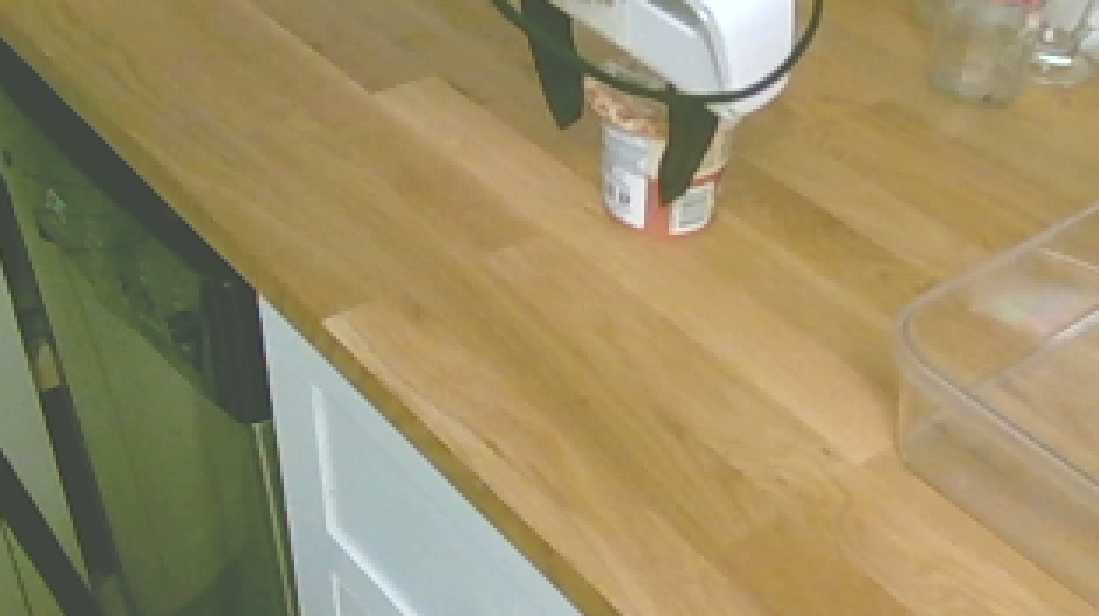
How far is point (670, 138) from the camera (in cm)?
70.7
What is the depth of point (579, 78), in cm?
76.8
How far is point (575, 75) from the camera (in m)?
0.764
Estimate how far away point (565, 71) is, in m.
0.755
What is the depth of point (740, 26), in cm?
60.6
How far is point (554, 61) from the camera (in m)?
0.746
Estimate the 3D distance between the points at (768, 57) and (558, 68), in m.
0.163
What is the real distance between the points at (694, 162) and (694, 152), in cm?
1.1
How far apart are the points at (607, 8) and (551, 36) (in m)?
0.074
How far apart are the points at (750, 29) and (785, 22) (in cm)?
2.4
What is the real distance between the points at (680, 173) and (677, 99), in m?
0.053
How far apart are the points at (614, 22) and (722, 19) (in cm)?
9.0
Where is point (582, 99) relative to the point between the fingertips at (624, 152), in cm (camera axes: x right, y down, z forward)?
-2.5, -3.1, 1.2
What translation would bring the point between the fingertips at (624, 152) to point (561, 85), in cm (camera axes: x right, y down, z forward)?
-3.4, -3.6, -0.9
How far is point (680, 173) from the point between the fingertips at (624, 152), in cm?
5.7
